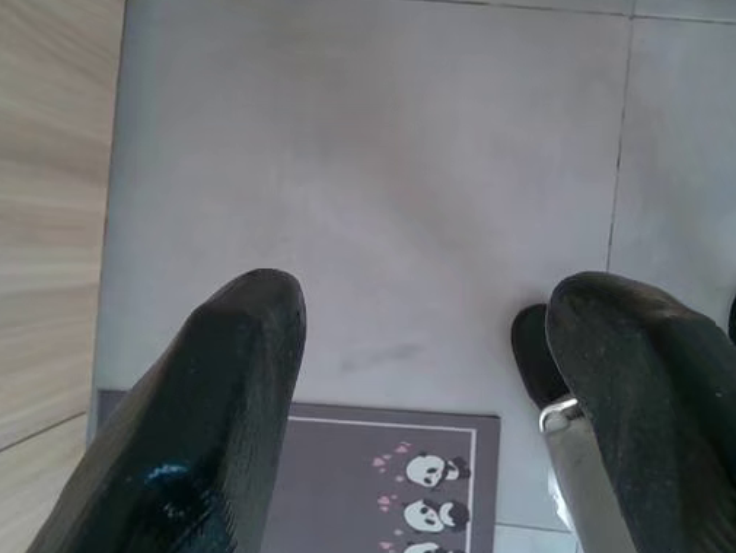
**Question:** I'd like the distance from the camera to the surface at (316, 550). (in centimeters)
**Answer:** ~69 centimeters

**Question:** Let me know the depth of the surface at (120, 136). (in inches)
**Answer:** ~27 inches

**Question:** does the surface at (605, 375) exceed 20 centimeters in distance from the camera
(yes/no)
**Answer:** no

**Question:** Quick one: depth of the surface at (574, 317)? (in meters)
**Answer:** ~0.09 meters

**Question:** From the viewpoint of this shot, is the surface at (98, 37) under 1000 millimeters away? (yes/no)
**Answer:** yes

